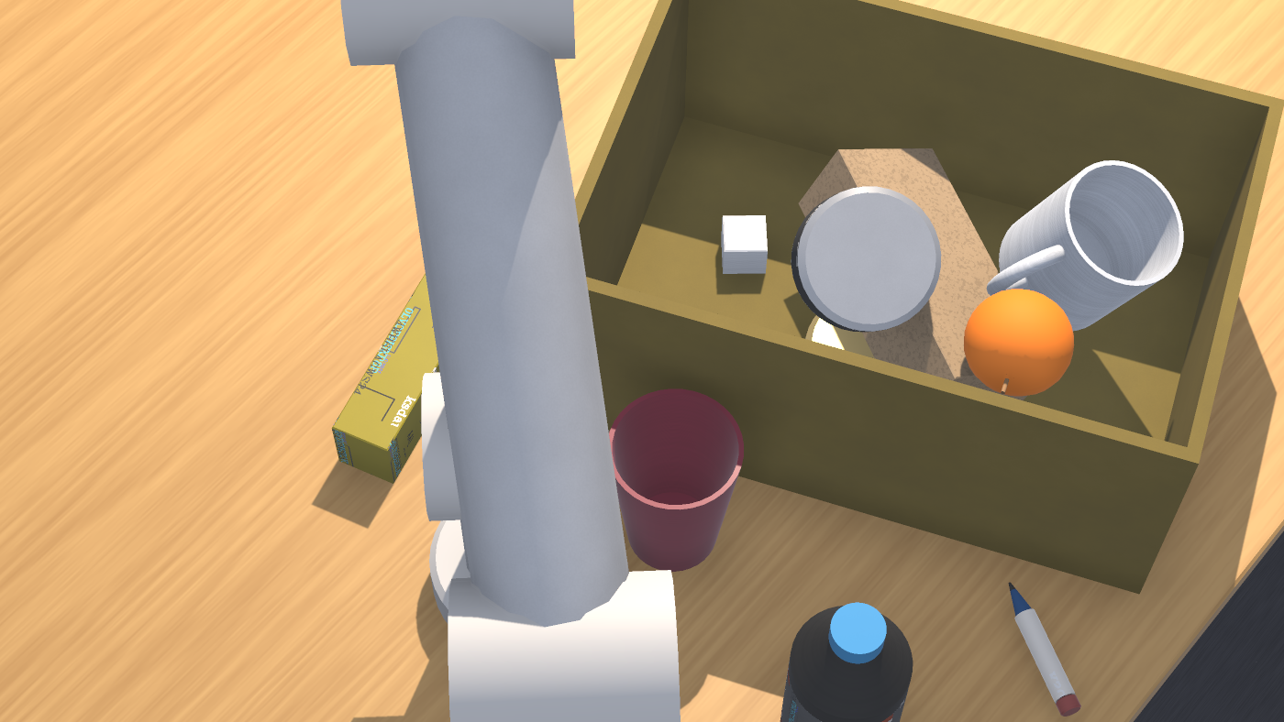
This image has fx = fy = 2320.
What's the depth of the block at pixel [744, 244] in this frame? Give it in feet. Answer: 4.9ft.
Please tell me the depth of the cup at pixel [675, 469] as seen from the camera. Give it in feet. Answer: 4.7ft.
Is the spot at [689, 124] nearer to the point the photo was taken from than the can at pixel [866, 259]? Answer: No.
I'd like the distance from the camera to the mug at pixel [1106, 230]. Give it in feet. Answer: 4.7ft.
